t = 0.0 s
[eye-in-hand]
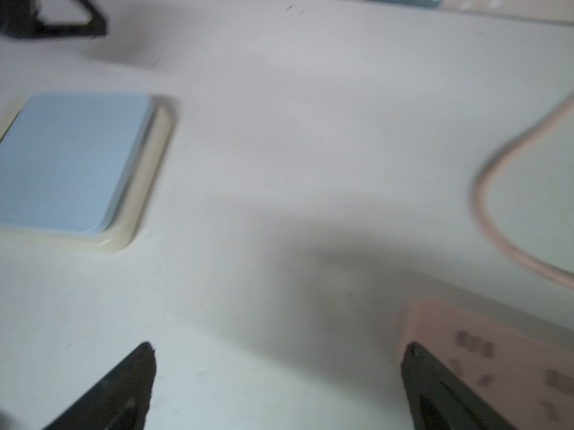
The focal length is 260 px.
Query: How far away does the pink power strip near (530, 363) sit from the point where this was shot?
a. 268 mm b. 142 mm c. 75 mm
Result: b. 142 mm
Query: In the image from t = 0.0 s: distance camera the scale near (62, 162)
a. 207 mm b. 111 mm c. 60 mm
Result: a. 207 mm
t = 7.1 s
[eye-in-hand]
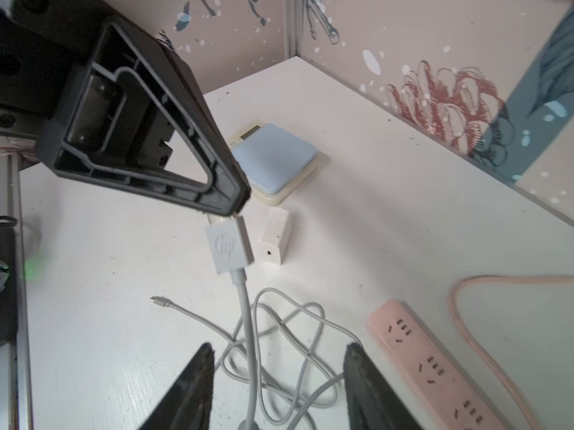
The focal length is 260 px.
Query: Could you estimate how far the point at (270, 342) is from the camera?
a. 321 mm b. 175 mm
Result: a. 321 mm
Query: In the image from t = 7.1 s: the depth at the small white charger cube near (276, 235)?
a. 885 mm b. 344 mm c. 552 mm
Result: b. 344 mm
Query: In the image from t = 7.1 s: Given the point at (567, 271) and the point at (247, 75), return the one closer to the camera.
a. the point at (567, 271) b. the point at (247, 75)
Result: a. the point at (567, 271)
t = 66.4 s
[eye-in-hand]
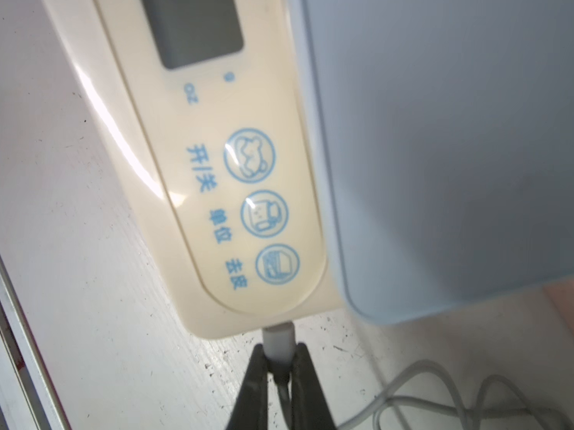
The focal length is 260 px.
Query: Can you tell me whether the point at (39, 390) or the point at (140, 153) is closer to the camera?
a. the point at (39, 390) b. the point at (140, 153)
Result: b. the point at (140, 153)
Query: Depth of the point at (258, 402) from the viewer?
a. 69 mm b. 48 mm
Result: a. 69 mm
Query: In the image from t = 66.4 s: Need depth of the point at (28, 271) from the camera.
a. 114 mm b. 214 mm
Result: b. 214 mm
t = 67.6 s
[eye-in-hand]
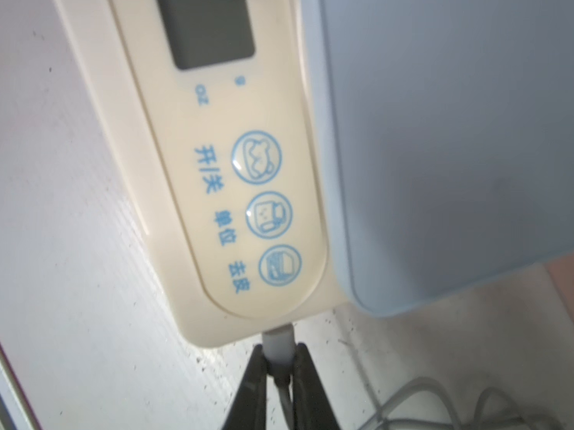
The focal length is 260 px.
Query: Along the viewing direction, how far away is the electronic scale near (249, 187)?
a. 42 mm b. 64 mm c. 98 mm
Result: b. 64 mm
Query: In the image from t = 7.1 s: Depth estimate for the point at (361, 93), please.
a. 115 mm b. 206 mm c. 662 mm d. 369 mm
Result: c. 662 mm
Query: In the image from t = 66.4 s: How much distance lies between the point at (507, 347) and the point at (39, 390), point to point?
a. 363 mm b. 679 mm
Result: a. 363 mm
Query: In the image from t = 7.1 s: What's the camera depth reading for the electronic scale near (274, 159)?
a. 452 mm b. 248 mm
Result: a. 452 mm
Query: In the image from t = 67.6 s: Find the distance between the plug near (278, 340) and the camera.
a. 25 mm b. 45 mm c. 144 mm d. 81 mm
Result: d. 81 mm
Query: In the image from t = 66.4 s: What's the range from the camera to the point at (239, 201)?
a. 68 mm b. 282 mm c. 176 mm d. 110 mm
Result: a. 68 mm
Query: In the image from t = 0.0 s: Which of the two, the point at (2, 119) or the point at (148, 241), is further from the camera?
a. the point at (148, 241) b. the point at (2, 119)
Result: b. the point at (2, 119)
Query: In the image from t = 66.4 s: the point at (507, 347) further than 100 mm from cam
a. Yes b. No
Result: a. Yes
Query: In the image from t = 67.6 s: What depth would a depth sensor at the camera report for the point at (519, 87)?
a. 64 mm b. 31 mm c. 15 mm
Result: a. 64 mm
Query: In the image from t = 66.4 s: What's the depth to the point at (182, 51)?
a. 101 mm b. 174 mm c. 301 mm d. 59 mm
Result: d. 59 mm
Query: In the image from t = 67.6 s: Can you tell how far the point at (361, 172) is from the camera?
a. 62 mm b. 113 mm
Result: a. 62 mm
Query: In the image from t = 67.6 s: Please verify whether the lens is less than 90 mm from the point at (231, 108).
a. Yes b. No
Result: a. Yes
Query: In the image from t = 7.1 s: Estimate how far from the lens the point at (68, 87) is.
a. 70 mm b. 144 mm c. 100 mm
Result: c. 100 mm
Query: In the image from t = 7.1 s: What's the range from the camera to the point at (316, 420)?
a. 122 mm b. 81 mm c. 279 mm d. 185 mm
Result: c. 279 mm
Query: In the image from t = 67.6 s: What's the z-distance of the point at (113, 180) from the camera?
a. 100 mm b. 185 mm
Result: b. 185 mm
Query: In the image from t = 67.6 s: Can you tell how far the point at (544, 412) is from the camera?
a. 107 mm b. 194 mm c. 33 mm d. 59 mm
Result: b. 194 mm
